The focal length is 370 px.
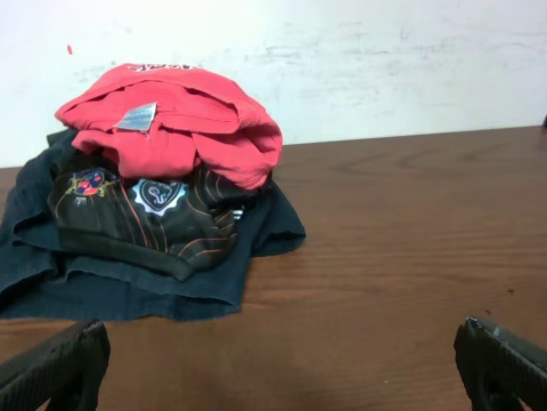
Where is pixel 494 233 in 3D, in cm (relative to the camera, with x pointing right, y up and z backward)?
(24.0, -3.0, -39.4)

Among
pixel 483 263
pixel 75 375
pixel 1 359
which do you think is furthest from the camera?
pixel 483 263

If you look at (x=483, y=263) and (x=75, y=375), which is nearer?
(x=75, y=375)

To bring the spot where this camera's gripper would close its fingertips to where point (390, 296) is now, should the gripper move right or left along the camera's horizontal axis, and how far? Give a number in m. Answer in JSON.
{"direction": "right", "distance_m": 0.102}

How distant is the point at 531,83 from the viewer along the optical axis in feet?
1.990

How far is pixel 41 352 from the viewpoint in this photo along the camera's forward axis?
7.4cm

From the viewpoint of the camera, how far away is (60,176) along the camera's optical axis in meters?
0.348

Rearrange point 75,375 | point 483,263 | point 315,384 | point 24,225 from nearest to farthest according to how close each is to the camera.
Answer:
point 75,375 < point 315,384 < point 24,225 < point 483,263

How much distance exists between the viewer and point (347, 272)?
355mm

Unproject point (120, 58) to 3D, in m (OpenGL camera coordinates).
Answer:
(-0.214, 0.205, -0.521)

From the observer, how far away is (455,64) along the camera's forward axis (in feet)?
1.887

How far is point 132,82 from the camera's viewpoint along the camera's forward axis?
14.58 inches

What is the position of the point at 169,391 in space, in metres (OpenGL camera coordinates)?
(-0.074, -0.131, -0.262)

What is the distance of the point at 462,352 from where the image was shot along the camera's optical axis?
9.2 centimetres

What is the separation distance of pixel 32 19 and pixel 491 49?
2.176 feet

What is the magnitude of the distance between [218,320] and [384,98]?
448 millimetres

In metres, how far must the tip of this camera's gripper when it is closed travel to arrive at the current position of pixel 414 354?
0.223

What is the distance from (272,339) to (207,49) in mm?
412

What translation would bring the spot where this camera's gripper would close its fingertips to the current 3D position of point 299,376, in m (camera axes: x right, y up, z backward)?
(0.017, -0.090, -0.171)

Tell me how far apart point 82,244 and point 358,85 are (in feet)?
1.475

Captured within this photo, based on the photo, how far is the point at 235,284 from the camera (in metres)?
0.317

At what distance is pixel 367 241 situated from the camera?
393mm

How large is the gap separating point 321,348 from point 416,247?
0.161 metres

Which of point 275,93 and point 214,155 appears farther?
point 275,93

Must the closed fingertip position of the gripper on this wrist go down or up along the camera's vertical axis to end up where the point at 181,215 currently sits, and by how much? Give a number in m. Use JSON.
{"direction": "up", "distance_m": 0.026}

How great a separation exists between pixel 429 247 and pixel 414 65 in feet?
1.076
